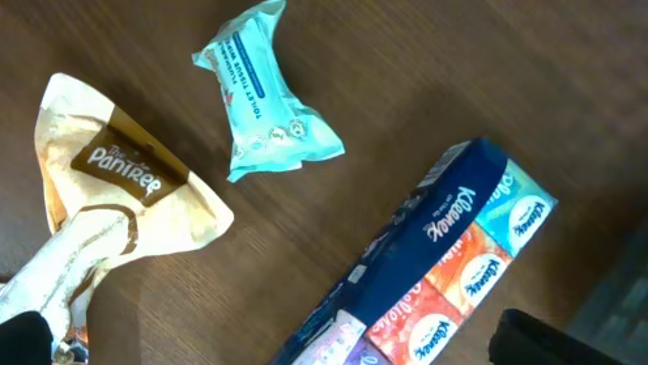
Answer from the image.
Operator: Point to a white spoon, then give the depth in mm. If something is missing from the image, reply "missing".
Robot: missing
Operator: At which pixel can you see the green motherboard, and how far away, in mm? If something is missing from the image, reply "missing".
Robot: missing
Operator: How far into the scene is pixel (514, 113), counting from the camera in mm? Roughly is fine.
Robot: 379 mm
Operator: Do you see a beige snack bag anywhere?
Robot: yes
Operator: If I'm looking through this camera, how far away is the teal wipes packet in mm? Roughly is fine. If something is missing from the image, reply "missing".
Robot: 280 mm
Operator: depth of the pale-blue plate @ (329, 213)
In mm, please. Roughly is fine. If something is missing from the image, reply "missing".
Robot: missing
